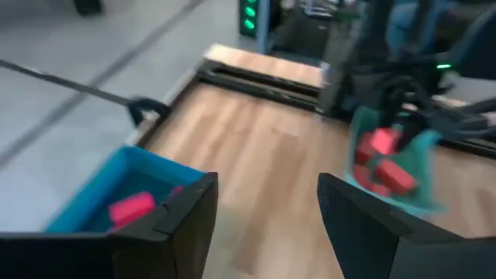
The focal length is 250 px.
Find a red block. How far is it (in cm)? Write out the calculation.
Pixel: (390, 173)
Opposite edges: (387, 187), (402, 168)
Size in the image = sqrt((402 - 387)^2 + (187 - 168)^2) = 24 px
True size ≈ 4.5 cm
Depth = focal length * true size / size in the image = 250 * 4.5 / 24 = 46.9 cm
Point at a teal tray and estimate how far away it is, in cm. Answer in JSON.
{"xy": [366, 124], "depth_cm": 49.8}
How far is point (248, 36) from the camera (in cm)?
250.0
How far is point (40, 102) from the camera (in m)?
1.810
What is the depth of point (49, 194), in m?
1.353
